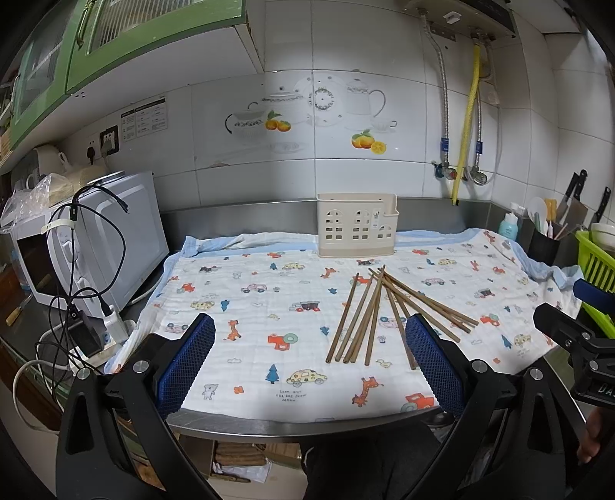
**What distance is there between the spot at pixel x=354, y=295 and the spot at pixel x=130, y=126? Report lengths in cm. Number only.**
76.9

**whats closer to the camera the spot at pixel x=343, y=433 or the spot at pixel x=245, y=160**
spot at pixel x=343, y=433

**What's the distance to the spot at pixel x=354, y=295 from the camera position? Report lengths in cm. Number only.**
43.7

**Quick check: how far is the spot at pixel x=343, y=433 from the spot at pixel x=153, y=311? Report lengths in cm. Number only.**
37.9

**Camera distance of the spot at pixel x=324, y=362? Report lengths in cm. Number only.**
30.2

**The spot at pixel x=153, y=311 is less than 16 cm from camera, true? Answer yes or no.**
No.

